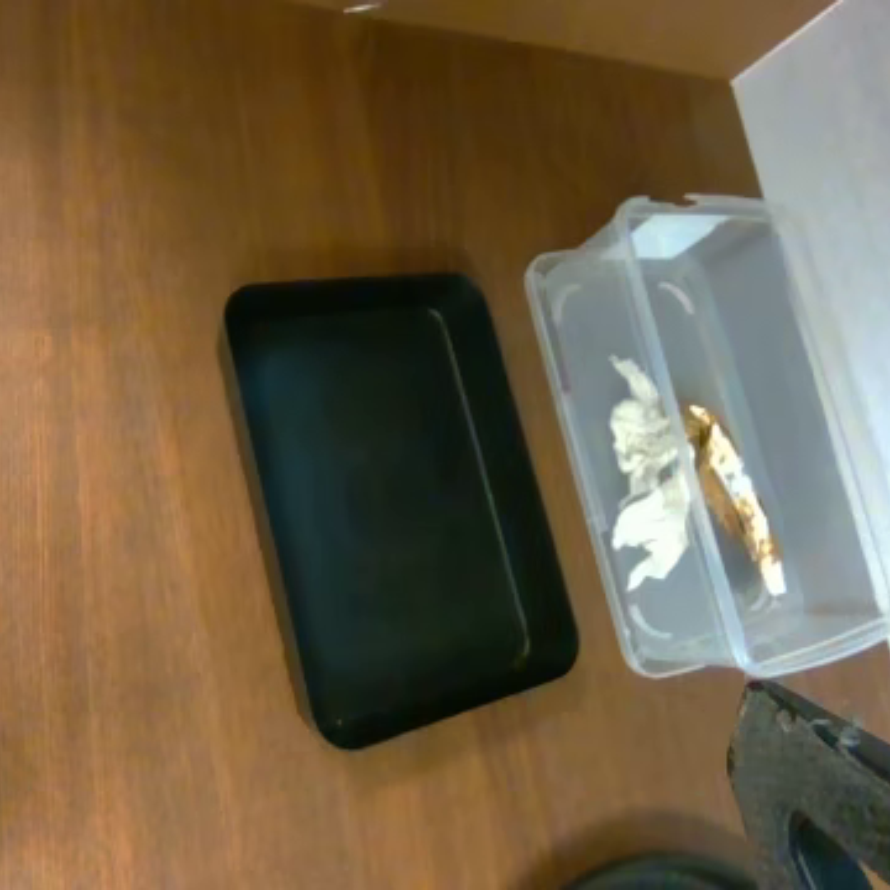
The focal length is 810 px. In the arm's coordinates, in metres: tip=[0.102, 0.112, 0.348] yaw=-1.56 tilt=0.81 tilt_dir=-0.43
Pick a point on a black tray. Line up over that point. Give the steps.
Black tray: at (428, 619)
Going straight down, the gripper lands at: (65, 670)
Error right in the image ≈ 0.214 m
Error up in the image ≈ 0.033 m
Image right, in the arm's axes = (cos(yaw), sin(yaw)) = (cos(-1.56), sin(-1.56)) = (0.011, -1.000)
Image up, in the arm's axes = (-sin(yaw), cos(yaw)) = (1.000, 0.011)
Move = error right × image right + error up × image up = 0.214 × (0.011, -1.000) + 0.033 × (1.000, 0.011) = (0.035, -0.214) m
Target = tip + move = (0.102, 0.112) + (0.035, -0.214) = (0.137, -0.102) m
Distance to move = √(0.035² + (-0.214)²) = 0.217 m
Already lined up (within 0.02 m)? 0.217 ≥ 0.02, so no
